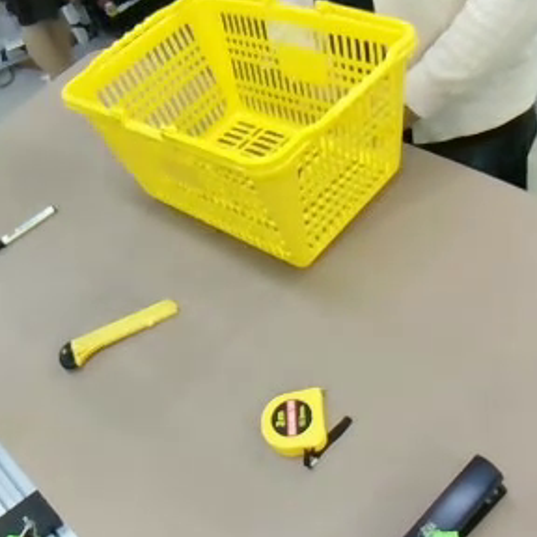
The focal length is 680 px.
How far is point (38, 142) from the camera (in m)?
1.07
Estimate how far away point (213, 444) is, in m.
0.64
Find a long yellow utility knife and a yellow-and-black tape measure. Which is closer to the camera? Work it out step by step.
Long yellow utility knife: at (116, 336), depth ≈ 74.8 cm
Yellow-and-black tape measure: at (297, 424), depth ≈ 60.7 cm
Compare the depths: 60.7 < 74.8
Closer to the camera: yellow-and-black tape measure
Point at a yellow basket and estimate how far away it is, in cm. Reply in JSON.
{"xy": [252, 107], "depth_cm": 89.8}
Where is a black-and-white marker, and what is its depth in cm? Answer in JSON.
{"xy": [13, 235], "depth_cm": 92.6}
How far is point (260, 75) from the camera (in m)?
0.84
